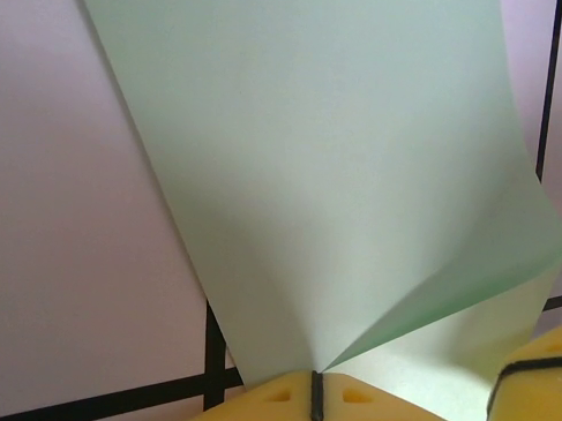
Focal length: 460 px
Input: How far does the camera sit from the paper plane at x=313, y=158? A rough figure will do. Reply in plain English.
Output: Around 0.09 m.
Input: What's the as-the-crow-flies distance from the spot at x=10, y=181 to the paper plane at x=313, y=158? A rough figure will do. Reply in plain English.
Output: Estimated: 0.05 m.
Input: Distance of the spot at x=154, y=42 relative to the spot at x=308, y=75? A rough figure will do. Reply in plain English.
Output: approx 0.03 m
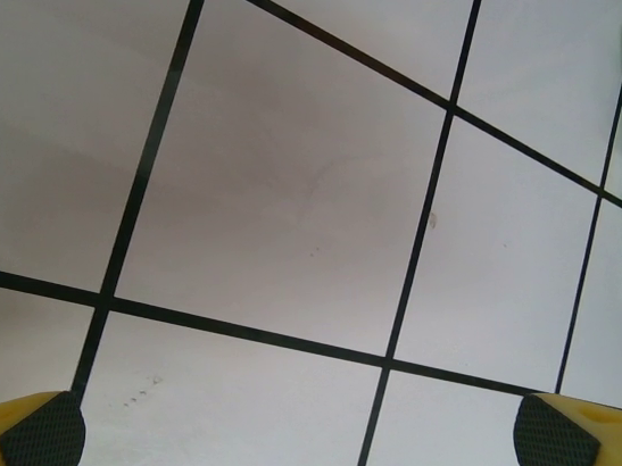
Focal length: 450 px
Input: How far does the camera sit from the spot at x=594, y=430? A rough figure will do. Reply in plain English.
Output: Around 0.07 m.
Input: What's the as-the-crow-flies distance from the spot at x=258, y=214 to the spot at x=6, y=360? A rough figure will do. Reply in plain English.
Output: Estimated: 0.08 m.
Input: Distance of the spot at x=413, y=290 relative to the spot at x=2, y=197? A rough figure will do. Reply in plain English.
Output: approx 0.13 m
